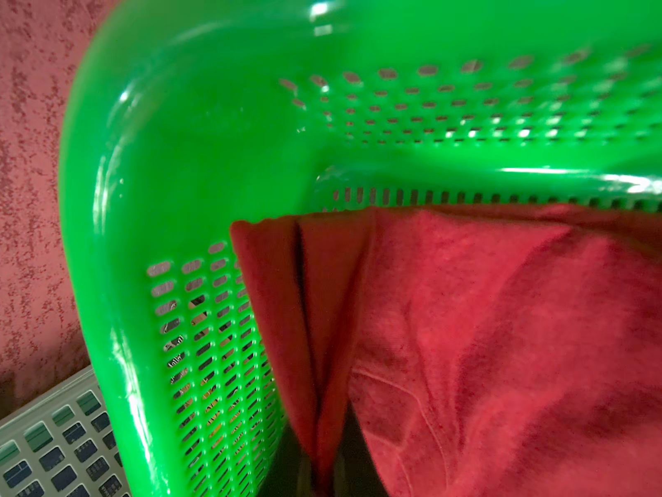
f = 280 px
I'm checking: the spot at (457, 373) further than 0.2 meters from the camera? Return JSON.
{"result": false}

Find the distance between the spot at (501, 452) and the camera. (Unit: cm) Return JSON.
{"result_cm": 13.5}

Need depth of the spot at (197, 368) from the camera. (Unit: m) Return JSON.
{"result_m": 0.127}

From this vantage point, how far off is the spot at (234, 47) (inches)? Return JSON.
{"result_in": 2.5}

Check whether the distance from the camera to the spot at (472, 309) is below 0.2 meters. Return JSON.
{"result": true}

